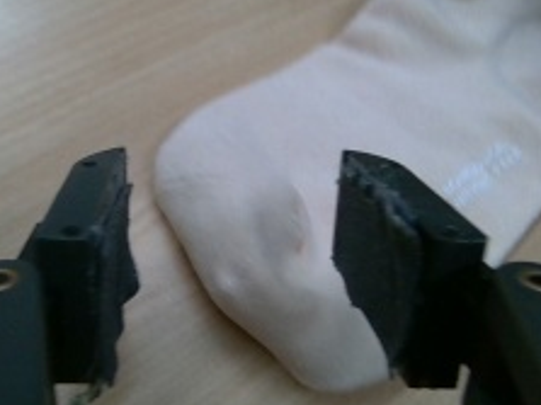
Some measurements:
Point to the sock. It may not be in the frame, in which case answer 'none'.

[343, 110]

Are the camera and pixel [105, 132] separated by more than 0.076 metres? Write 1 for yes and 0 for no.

1

